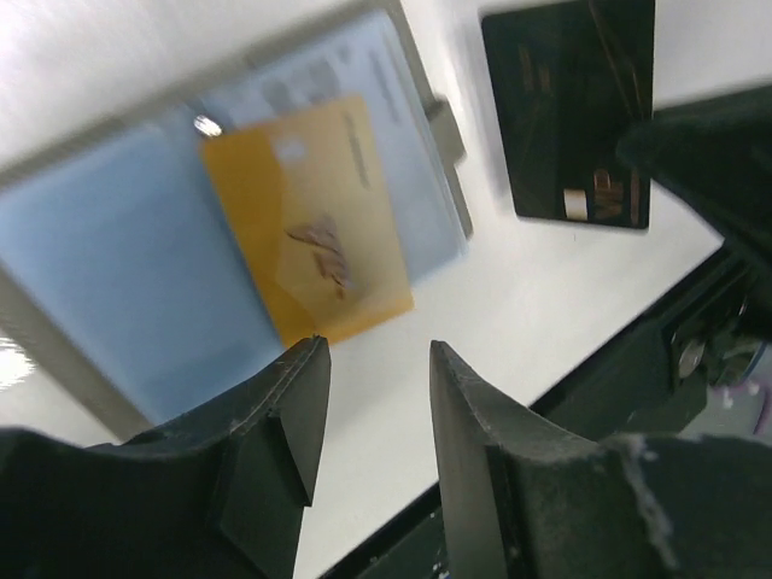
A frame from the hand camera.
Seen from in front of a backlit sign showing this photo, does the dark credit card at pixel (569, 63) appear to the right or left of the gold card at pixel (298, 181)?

Right

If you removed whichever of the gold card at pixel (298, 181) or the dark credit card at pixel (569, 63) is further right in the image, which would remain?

The gold card

